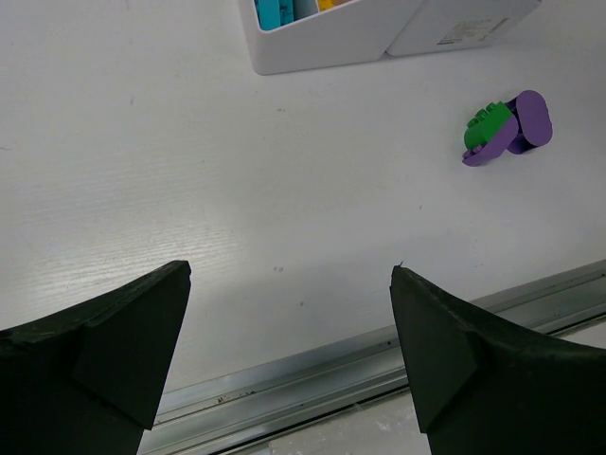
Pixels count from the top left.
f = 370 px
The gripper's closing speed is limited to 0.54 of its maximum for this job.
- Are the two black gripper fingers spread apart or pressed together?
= Spread apart
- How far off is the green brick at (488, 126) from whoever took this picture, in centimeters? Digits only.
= 38.8
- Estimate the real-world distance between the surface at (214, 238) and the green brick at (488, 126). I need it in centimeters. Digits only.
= 30.4
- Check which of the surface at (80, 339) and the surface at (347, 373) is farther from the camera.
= surface at (347, 373)
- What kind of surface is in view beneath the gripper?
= It is a smooth, pale tabletop with a metal rail along one edge.
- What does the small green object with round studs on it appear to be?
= It appears to be a toy building brick.
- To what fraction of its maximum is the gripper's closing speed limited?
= It is limited to 0.54 of its maximum.
